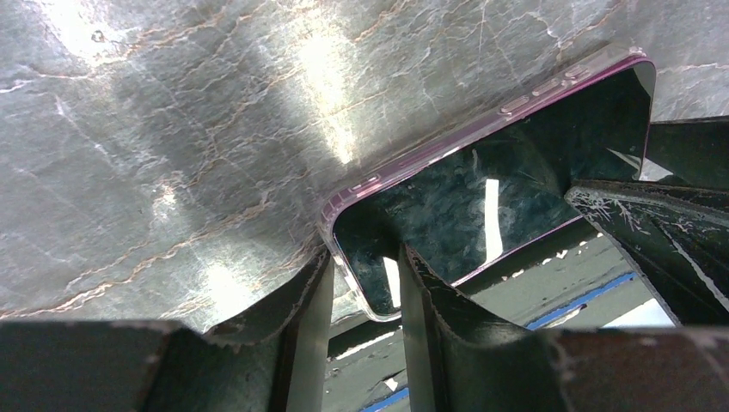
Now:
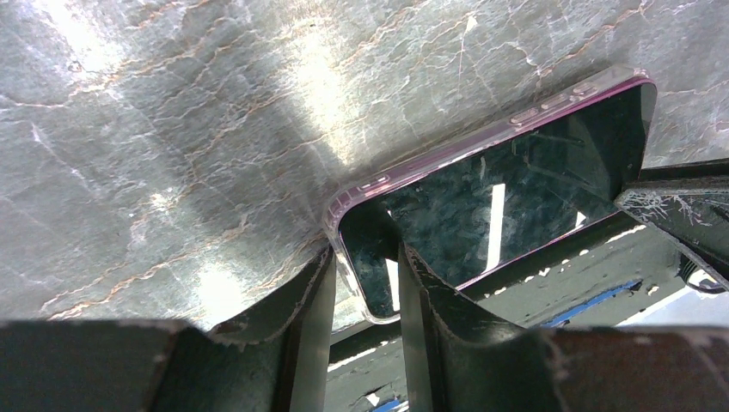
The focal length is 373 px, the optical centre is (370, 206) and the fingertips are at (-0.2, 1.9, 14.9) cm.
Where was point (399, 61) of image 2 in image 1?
[419, 32]
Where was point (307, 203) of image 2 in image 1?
[327, 181]
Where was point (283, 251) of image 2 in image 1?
[303, 231]
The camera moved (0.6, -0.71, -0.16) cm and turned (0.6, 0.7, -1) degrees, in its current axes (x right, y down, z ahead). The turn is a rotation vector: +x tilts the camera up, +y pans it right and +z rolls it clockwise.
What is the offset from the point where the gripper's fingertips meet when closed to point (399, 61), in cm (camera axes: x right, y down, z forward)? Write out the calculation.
Match in image 1: (419, 32)
Lens distortion: small
Corrected for the turn = (419, 32) rotated by (-0.6, -0.7, 1) degrees = (417, 38)
Shift in y = 38 − 61 = -23 px
Pixels from centre = 38 − 206 = -168 px
Depth = (focal length × move down − pixels from centre × move ahead) / shift = (373 × (-0.71) − (-168) × (-0.16)) / (-23) = (-264.83 − 26.88) / (-23) = -291.71 / (-23) = 12.7 cm
Right of the camera = (x − centre x) × depth / focal length = (399 − 370) × 12.7 / 373 = 1.0 cm
Down from the camera = (y − centre y) × depth / focal length = (61 − 206) × 12.7 / 373 = -4.9 cm
From the fingertips = (right, down, depth) − fingertips = (1.0, -4.9, 12.7) − (-0.2, 1.9, 14.9) = (1.2, -6.8, -2.2) cm
Between the fingers? no
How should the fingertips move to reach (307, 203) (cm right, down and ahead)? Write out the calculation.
Match in image 1: (327, 181)
Lens distortion: small
Corrected for the turn = (327, 181) rotated by (-0.6, -0.7, 1) degrees = (323, 184)
Shift in y = 184 − 203 = -19 px
Pixels from centre = 184 − 206 = -22 px
Depth = (focal length × move down − pixels from centre × move ahead) / shift = (373 × (-0.71) − (-22) × (-0.16)) / (-19) = (-264.83 − 3.52) / (-19) = -268.35 / (-19) = 14.1 cm
Right of the camera = (x − centre x) × depth / focal length = (307 − 370) × 14.1 / 373 = -2.4 cm
Down from the camera = (y − centre y) × depth / focal length = (203 − 206) × 14.1 / 373 = -0.1 cm
From the fingertips = (right, down, depth) − fingertips = (-2.4, -0.1, 14.1) − (-0.2, 1.9, 14.9) = (-2.2, -2.0, -0.8) cm
Between the fingers? no
